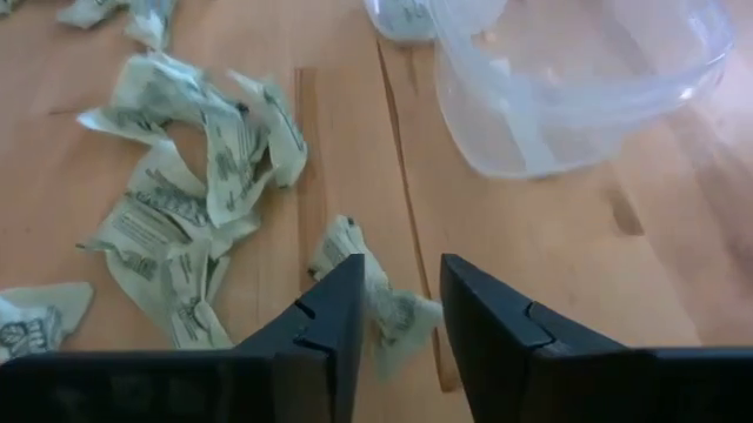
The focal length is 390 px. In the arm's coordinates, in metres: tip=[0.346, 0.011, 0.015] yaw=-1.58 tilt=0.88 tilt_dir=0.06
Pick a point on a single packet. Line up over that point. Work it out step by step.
Single packet: at (375, 291)
Spot straight below the gripper: (411, 298)
Gap right in the picture ≈ -0.012 m
Gap up in the picture ≈ 0.003 m
Picture right, in the arm's axes = (cos(yaw), sin(yaw)) = (cos(-1.58), sin(-1.58)) = (-0.009, -1.000)
Picture up, in the arm's axes = (-sin(yaw), cos(yaw)) = (1.000, -0.009)
Move = gap right × picture right + gap up × picture up = -0.012 × (-0.009, -1.000) + 0.003 × (1.000, -0.009) = (0.003, 0.012) m
Target = tip + move = (0.346, 0.011) + (0.003, 0.012) = (0.349, 0.023) m
Length of the move = √(0.003² + 0.012²) = 0.012 m
Lined up before the move (within 0.02 m)? 0.012 < 0.02, so yes
